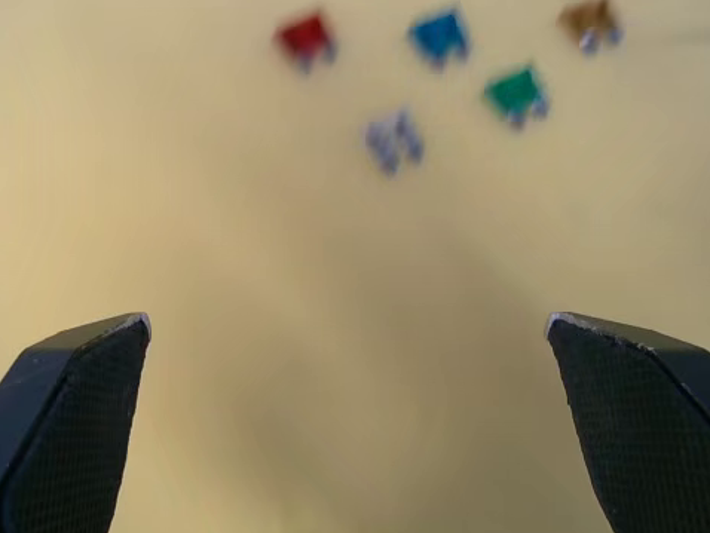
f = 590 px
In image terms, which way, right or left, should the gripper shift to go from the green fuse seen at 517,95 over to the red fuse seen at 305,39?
Left

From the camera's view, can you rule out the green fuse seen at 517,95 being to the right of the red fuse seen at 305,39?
No

